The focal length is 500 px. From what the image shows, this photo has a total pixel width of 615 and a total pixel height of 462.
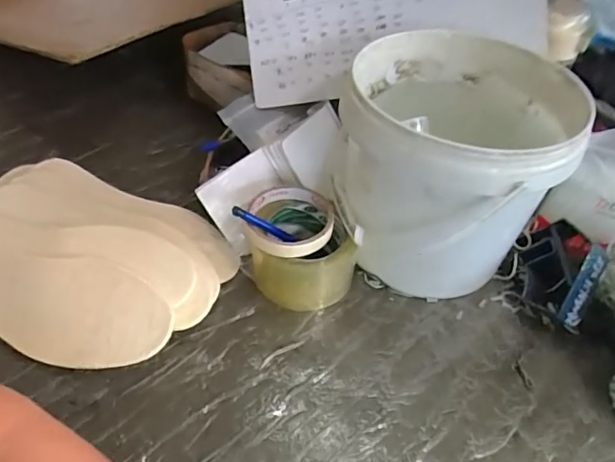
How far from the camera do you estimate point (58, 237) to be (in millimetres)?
484

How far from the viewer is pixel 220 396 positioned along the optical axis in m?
0.429

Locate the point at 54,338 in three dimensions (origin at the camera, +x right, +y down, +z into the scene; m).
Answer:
(-0.221, 0.094, 0.436)

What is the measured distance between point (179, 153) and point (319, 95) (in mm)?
214

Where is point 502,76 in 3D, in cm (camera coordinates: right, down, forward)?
(20.4, -16.1, 51.9)

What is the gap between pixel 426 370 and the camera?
0.456m

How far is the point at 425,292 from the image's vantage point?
19.93 inches

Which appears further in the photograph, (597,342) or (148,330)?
(597,342)

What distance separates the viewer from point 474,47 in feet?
1.670

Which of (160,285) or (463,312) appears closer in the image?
(160,285)

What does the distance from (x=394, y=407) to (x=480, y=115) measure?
0.315 m

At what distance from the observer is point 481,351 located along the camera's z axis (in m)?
0.472

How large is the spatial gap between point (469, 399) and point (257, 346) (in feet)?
0.639

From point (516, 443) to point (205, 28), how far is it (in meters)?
0.656

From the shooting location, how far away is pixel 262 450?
398 millimetres

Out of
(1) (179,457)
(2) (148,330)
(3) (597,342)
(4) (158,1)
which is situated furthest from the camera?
(4) (158,1)

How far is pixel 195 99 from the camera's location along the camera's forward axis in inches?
28.99

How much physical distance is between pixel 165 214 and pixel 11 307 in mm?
171

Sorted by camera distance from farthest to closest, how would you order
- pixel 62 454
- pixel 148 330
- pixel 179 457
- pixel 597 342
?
pixel 597 342
pixel 148 330
pixel 179 457
pixel 62 454

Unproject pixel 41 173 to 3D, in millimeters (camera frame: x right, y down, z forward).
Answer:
(-308, -67, 576)

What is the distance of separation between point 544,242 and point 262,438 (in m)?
0.340

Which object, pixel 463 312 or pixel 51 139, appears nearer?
pixel 463 312

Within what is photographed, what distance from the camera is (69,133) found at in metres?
0.684
